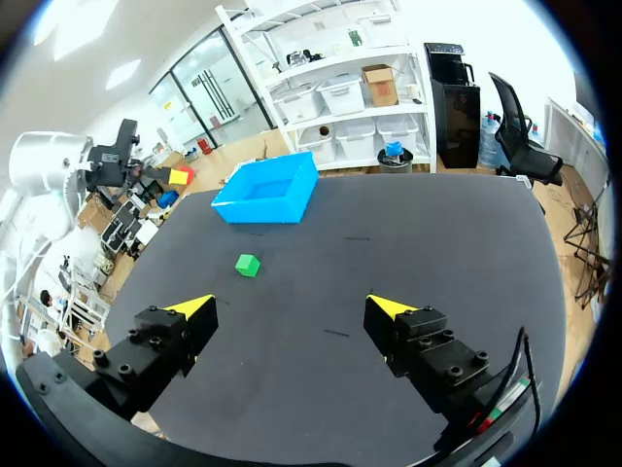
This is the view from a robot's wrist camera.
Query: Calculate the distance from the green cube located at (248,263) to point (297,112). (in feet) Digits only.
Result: 4.3
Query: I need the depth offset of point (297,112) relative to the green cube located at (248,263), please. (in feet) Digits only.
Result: 3.1
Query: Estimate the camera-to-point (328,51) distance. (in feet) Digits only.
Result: 3.7
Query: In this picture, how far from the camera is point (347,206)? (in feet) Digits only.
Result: 1.3
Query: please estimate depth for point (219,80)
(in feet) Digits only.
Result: 9.1
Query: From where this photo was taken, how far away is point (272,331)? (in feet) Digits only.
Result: 0.9
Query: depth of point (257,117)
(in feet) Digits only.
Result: 10.8
